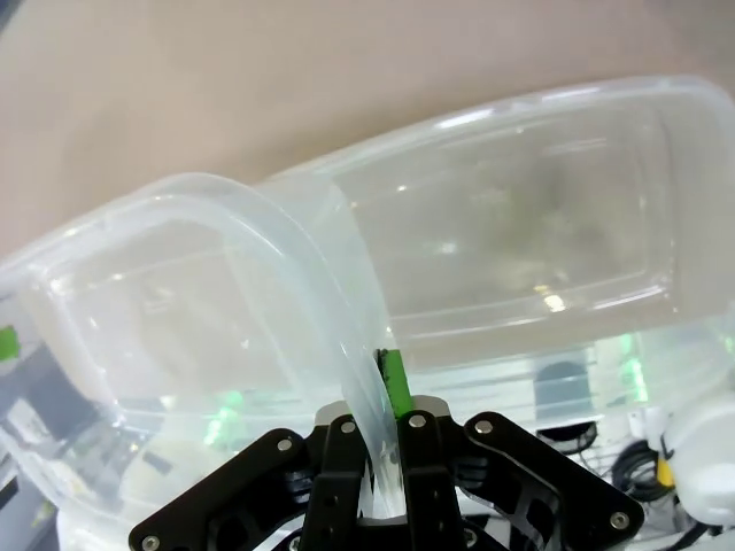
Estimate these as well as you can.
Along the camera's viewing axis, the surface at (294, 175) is 328 mm out.
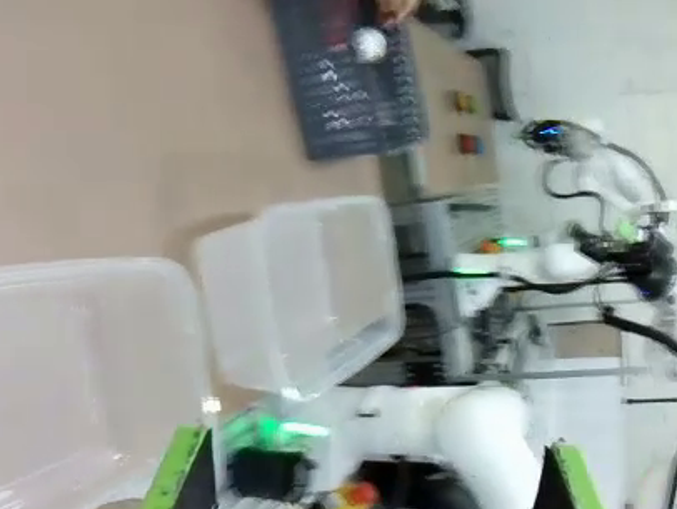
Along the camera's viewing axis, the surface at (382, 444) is 915 mm out.
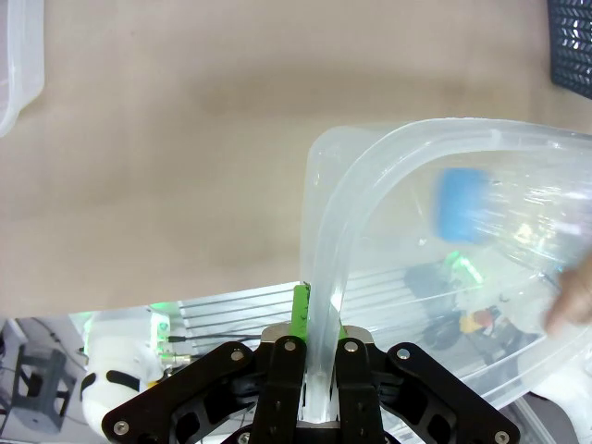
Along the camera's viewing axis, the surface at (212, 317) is 651 mm out.
